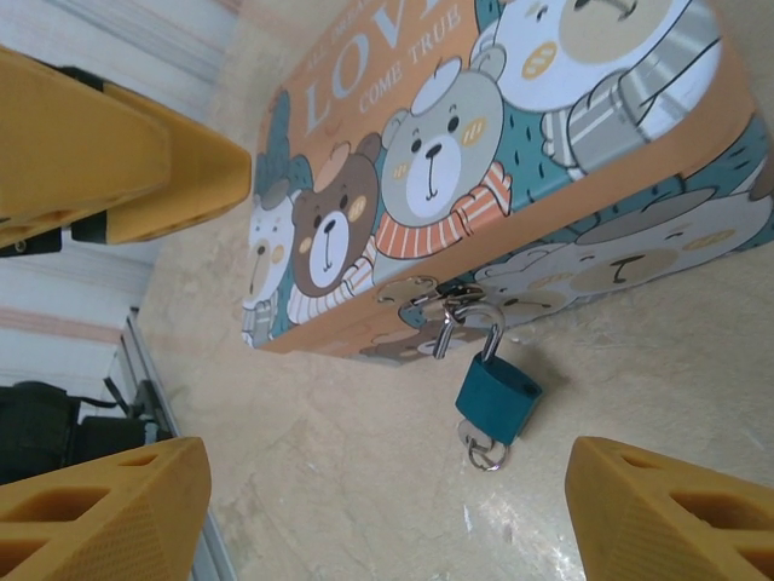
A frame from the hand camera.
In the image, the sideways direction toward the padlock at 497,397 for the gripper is right.
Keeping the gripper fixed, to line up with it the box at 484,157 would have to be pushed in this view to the left.
